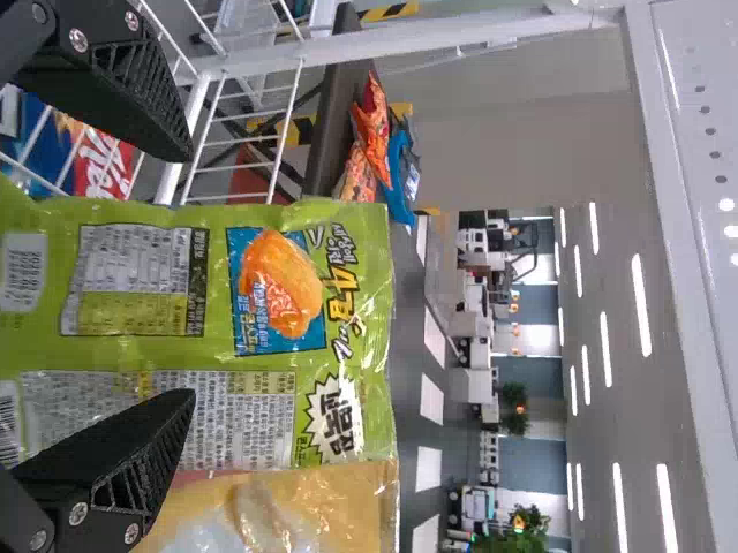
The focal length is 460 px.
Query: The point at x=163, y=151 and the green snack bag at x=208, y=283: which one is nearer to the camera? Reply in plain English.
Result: That's the point at x=163, y=151.
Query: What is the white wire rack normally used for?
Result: It is normally used for holding or displaying goods.
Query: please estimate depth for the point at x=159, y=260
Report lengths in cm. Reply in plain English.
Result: The point at x=159, y=260 sits about 22.3 cm away.
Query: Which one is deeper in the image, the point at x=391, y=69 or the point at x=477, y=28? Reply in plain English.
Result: The point at x=391, y=69 is the farther one.
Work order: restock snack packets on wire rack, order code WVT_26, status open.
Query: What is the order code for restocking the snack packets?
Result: The order code is WVT_26.
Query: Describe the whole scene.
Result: The view is turned sideways, with two black gripper fingers at the left edge near snack packets and a white wire rack. Behind them is a large indoor room with long ceiling lights, white equipment and some green plants.
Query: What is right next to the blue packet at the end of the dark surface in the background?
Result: Red-orange packets
